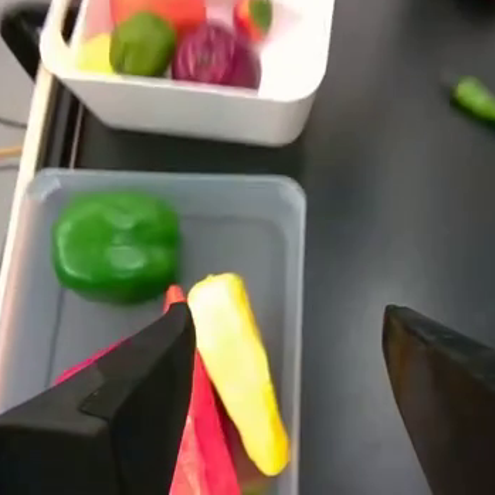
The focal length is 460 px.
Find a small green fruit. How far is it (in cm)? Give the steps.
Pixel: (141, 41)
Edge pixels: (110, 40), (175, 47)
Size in the image = sqrt((175 - 110)**2 + (47 - 40)**2) = 65 px
Physical size ~ 4.3 cm
Distance = focal length * physical size / size in the image = 460 * 4.3 / 65 = 30.4 cm
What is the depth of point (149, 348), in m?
0.081
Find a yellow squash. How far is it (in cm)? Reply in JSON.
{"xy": [238, 368], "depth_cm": 26.5}
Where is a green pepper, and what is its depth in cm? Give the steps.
Pixel: (117, 246)
Edge pixels: (51, 246), (179, 246)
Size in the image = 179 - 51 = 128 px
Physical size ~ 7.9 cm
Distance = focal length * physical size / size in the image = 460 * 7.9 / 128 = 28.4 cm
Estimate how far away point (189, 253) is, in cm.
35.4
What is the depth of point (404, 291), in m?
0.342
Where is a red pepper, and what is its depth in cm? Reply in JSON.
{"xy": [200, 437], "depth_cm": 26.3}
